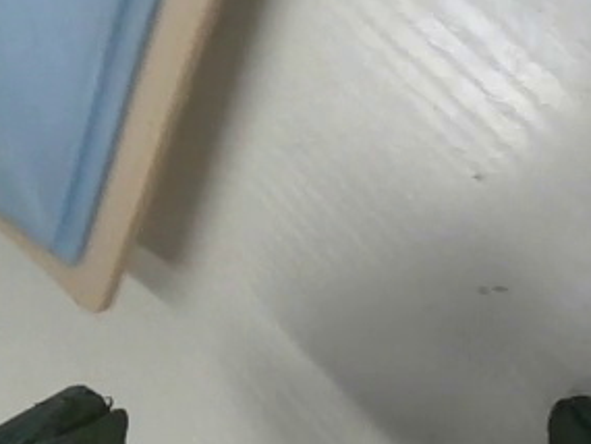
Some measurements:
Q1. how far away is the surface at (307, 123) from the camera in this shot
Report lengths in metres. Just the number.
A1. 0.163

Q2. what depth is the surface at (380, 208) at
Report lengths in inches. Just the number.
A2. 6.2

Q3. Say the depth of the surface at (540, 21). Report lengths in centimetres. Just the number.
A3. 13.6

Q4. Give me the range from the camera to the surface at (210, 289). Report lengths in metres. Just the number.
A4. 0.185

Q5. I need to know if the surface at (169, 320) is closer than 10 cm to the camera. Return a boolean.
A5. False

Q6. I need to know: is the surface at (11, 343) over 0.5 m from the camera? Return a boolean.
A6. False

